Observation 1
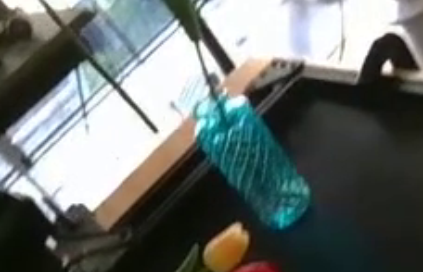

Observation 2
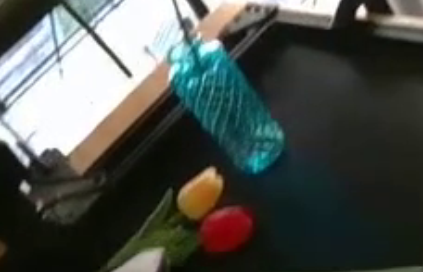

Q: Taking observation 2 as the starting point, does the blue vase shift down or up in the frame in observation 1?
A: down
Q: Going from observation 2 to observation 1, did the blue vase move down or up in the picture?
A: down
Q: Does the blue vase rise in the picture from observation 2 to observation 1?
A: no
